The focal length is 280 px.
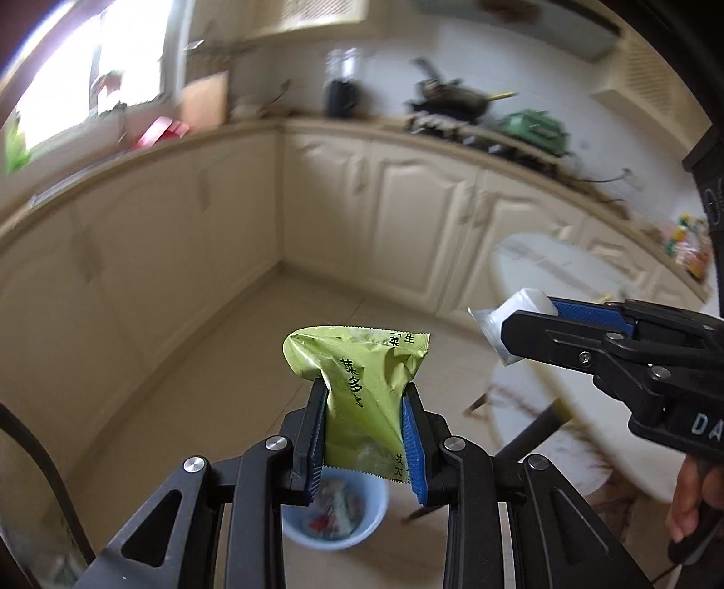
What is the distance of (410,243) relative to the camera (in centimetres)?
113.3

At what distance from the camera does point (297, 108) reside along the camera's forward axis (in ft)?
4.901

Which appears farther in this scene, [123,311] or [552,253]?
[123,311]

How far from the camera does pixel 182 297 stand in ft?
2.872

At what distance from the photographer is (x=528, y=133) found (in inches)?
30.24

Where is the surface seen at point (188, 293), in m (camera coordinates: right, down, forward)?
(-0.626, -0.015, 0.897)

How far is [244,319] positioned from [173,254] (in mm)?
496

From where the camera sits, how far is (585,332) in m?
0.096

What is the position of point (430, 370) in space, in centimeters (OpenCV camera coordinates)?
(26.9, 29.7, 107.9)

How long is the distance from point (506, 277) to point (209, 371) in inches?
40.89

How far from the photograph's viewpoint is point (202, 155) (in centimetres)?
72.7

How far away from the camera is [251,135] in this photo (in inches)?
34.95

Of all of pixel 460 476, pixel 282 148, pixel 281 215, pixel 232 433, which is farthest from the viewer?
pixel 281 215

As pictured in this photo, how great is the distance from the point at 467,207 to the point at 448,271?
0.937 ft

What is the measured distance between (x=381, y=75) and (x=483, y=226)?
105.0 cm

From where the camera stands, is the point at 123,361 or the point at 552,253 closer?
the point at 552,253

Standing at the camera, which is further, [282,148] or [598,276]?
[282,148]

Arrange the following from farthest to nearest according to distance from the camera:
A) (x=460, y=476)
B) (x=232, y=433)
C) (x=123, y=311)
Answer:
(x=232, y=433), (x=123, y=311), (x=460, y=476)

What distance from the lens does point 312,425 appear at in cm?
8.4

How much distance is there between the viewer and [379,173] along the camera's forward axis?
1013 millimetres

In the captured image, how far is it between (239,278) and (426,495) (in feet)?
4.100

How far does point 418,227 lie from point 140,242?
96.2cm

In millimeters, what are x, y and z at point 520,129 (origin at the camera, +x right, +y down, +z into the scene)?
(556, -603, 783)
